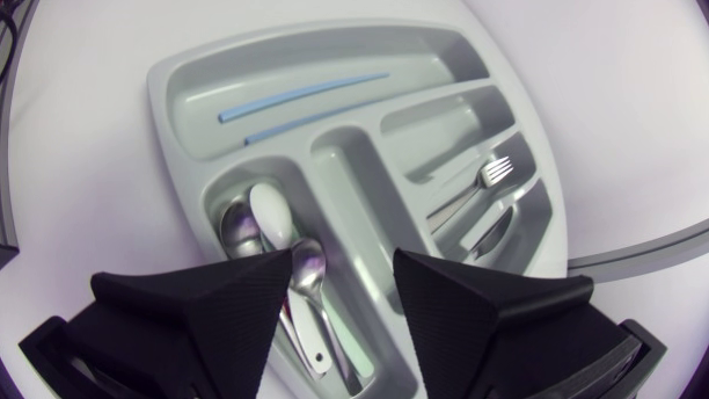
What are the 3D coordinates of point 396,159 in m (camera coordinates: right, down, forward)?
(0.038, -0.035, 0.230)

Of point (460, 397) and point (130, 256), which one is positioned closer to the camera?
point (460, 397)

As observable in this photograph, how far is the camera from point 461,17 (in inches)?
17.61

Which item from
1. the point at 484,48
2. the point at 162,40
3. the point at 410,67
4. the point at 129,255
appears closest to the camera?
the point at 129,255

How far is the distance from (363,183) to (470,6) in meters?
0.69

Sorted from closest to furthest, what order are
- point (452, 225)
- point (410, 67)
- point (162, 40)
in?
point (162, 40), point (452, 225), point (410, 67)

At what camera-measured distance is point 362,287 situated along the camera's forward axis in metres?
0.14

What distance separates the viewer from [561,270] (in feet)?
1.31

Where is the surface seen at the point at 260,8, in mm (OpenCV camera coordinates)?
(-94, -191, 201)

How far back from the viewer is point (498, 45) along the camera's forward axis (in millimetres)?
535

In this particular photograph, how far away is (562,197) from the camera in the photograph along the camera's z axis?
1.560 ft

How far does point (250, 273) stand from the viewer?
0.257ft

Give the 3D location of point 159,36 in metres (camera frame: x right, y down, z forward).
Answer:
(-0.166, -0.137, 0.145)

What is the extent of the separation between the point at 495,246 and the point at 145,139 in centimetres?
34.6

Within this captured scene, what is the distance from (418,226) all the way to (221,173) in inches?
4.77

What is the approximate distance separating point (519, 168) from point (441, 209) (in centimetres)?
14.7

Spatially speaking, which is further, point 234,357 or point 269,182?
point 269,182

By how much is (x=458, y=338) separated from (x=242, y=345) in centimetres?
6.6

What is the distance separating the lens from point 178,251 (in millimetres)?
133

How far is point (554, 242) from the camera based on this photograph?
0.39m

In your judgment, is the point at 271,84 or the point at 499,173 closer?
the point at 271,84

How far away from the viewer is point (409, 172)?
23.4 cm

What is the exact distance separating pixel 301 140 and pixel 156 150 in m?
0.10
